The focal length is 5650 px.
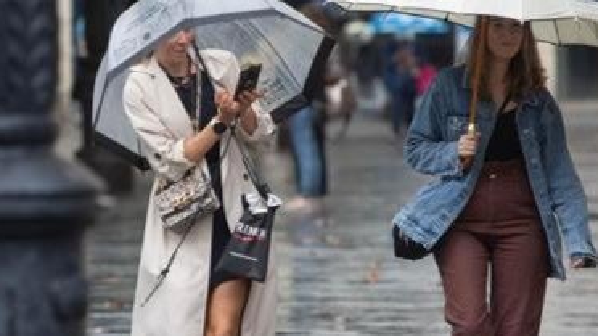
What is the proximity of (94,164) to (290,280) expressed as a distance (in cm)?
1604

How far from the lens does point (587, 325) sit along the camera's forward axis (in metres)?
28.8

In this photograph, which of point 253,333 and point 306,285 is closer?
point 253,333

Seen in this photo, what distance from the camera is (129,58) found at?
1770cm

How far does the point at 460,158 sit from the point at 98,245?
21552 millimetres

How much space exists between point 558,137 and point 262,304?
1.18 m

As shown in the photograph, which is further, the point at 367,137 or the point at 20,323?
the point at 367,137

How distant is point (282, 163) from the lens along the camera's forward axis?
61820 mm

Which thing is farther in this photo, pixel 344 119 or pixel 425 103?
pixel 344 119

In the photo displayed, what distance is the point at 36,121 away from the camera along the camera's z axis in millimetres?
9248

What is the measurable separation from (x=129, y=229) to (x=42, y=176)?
111ft

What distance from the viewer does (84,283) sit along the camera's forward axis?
30.6 feet

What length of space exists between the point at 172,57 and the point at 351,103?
5245 cm

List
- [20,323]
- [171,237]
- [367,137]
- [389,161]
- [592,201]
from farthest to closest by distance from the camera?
[367,137] > [389,161] > [592,201] > [171,237] > [20,323]

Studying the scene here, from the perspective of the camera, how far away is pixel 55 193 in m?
9.17

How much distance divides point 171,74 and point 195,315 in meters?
0.80

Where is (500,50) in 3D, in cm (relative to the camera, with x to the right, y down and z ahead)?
(66, -39, 1862)

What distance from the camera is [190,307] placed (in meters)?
18.0

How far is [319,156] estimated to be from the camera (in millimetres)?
46034

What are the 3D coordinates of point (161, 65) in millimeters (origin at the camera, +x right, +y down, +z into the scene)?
(-442, -331, 18165)

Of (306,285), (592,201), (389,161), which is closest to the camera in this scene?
(306,285)

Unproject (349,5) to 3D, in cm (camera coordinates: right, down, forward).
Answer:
(16, -52, 1802)

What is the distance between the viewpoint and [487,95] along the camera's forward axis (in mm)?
18683
